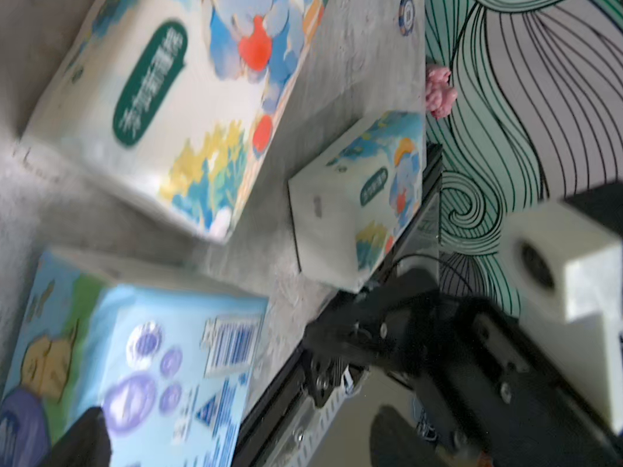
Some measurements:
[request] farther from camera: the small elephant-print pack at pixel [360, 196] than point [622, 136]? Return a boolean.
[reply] false
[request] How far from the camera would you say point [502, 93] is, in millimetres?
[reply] It's about 579 millimetres away.
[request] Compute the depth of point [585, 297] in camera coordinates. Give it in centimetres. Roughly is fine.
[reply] 16 centimetres from the camera.
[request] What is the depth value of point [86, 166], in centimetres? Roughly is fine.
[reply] Maybe 12 centimetres.
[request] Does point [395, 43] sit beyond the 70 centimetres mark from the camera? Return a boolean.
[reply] false
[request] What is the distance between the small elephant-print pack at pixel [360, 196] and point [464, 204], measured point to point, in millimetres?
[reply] approx 469 millimetres
